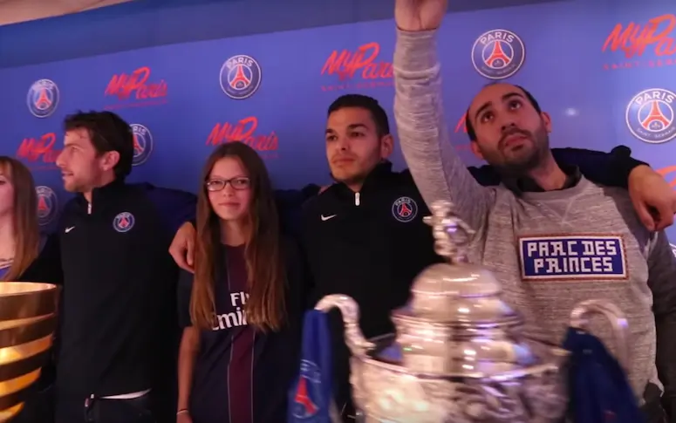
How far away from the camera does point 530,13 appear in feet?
5.30

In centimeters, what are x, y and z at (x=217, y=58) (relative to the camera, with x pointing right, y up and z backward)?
(-43, 54, -194)

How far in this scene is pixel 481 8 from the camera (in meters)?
1.67

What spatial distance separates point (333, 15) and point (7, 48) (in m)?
1.48

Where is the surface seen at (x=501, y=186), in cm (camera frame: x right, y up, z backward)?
(39, 6, -129)

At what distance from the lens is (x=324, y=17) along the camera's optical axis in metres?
1.84

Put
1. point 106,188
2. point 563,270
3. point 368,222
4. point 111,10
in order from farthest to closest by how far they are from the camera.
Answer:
1. point 111,10
2. point 106,188
3. point 368,222
4. point 563,270

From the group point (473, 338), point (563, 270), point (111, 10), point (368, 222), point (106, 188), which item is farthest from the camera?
point (111, 10)

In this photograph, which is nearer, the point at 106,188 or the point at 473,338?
the point at 473,338

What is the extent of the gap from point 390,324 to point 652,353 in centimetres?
55

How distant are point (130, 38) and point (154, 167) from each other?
529 mm

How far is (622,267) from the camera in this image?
1.10 metres

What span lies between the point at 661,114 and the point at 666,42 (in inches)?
7.9

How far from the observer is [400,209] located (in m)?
1.43

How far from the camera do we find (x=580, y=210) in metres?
1.16

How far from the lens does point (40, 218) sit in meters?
2.16

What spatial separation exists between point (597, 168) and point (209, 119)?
1.28 m

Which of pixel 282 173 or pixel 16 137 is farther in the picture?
pixel 16 137

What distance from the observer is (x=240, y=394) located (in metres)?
1.38

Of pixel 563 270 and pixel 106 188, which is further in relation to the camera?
pixel 106 188

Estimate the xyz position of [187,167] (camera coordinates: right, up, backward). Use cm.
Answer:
(-54, 16, -197)

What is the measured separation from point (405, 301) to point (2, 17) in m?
2.02

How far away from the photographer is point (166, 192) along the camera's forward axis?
1.82 metres
